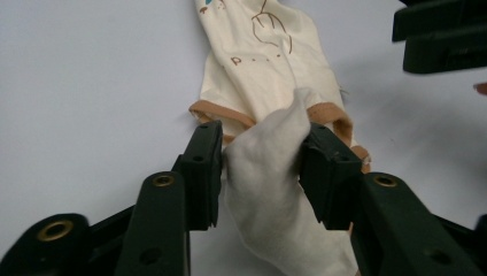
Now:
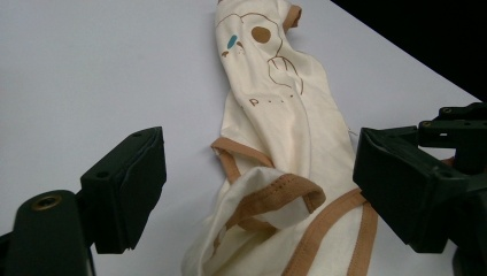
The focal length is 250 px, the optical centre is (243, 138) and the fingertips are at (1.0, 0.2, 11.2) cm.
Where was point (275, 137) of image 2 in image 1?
[259, 97]
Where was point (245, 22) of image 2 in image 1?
out of view
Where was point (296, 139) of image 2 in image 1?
[283, 99]
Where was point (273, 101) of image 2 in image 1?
[258, 60]
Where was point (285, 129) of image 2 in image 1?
[271, 89]
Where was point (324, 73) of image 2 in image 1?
[315, 28]
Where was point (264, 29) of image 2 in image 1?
out of view
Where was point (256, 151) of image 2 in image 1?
[239, 113]
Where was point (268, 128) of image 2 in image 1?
[252, 88]
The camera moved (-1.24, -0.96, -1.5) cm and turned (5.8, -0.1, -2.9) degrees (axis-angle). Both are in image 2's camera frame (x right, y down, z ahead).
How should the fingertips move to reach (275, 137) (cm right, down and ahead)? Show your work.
Match in image 1: (259, 97)
Lens distortion: small
Corrected for the turn = (259, 97) rotated by (-5.8, 0.1, 2.9) degrees = (261, 123)
Shift in x = 261 - 275 = -14 px
Pixels from centre = 261 - 243 = 18 px
Depth = (focal length * move right - pixels from centre * move ahead) / shift = (250 * (-1.24) - 18 * (-1.5)) / (-14) = (-310 - (-27)) / (-14) = -283 / (-14) = 20.2 cm
Right of the camera = (x - centre x) * depth / focal length = (275 - 243) * 20.2 / 250 = 2.6 cm
Down from the camera = (y - centre y) * depth / focal length = (137 - 138) * 20.2 / 250 = -0.1 cm
Offset = (right, down, depth) - fingertips = (2.6, -0.1, 20.2) - (1.0, 0.2, 11.2) = (1.6, -0.3, 9.0) cm
Between the fingers? no
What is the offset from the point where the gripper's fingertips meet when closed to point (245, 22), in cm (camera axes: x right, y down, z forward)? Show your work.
Match in image 1: out of view, so can't triangulate
Estimated depth ≈ 27.6 cm
Right of the camera = (x - centre x) * depth / focal length = (245 - 243) * 27.6 / 250 = 0.2 cm
Down from the camera = (y - centre y) * depth / focal length = (22 - 138) * 27.6 / 250 = -12.8 cm
Offset = (right, down, depth) - fingertips = (0.2, -12.8, 27.6) - (1.0, 0.2, 11.2) = (-0.8, -13.0, 16.4) cm
Between the fingers? no
